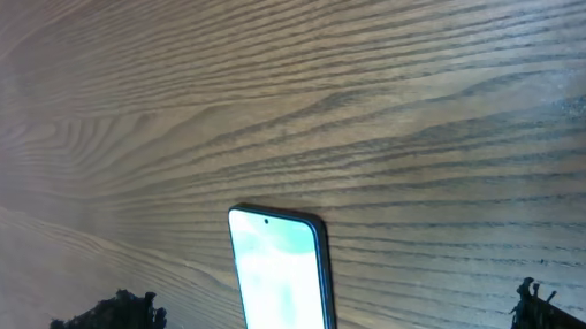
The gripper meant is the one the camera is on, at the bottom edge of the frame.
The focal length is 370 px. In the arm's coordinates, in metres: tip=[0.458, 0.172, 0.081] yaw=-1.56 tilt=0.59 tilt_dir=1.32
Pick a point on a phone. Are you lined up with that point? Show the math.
Phone: at (278, 236)
Going straight down, the gripper lands at: (445, 210)
Error right in the picture ≈ -0.094 m
Error up in the picture ≈ -0.034 m
Picture right, in the arm's axes = (cos(yaw), sin(yaw)) = (cos(-1.56), sin(-1.56)) = (0.011, -1.000)
Picture up, in the arm's axes = (-sin(yaw), cos(yaw)) = (1.000, 0.011)
Move = error right × picture right + error up × picture up = -0.094 × (0.011, -1.000) + (-0.034) × (1.000, 0.011) = (-0.035, 0.094) m
New position = tip + move = (0.458, 0.172) + (-0.035, 0.094) = (0.423, 0.266) m
Distance to move = √((-0.035)² + 0.094²) = 0.100 m
Lined up (within 0.02 m)? 0.100 ≥ 0.02, so no
